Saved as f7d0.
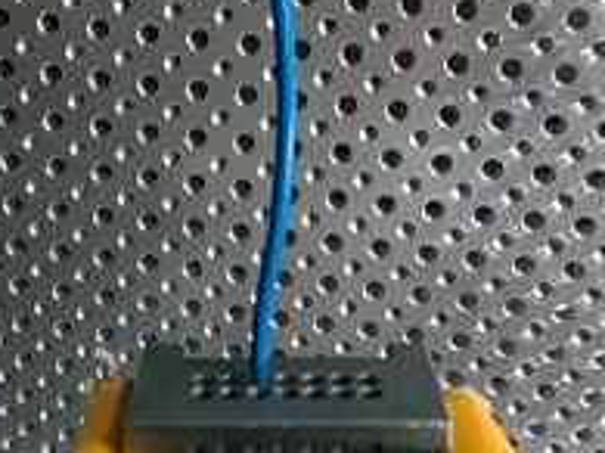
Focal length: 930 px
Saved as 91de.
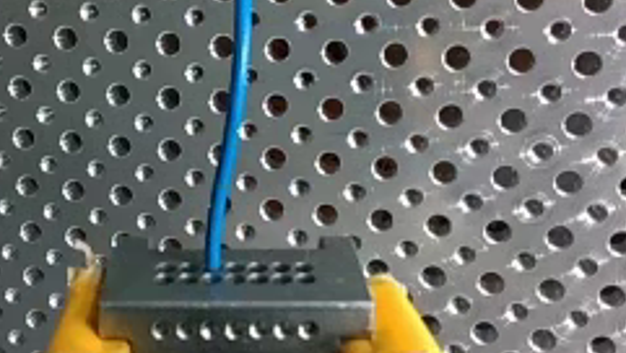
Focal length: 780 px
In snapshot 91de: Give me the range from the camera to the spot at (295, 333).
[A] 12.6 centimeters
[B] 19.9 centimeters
[A]
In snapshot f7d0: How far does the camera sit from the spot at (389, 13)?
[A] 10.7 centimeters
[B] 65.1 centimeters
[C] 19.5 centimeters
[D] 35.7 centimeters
[D]
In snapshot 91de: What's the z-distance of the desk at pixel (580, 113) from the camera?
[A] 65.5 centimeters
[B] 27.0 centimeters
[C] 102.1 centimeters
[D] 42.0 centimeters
[B]
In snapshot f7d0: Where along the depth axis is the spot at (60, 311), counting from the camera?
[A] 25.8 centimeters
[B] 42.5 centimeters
[B]
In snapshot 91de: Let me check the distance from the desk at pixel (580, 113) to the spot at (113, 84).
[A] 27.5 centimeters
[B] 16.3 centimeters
[B]
